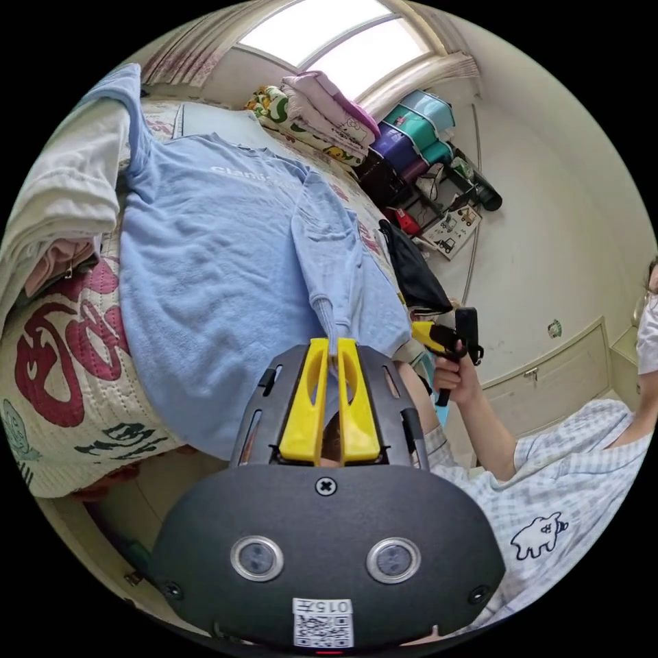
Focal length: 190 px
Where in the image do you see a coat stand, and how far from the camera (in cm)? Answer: This photo doesn't show any coat stand.
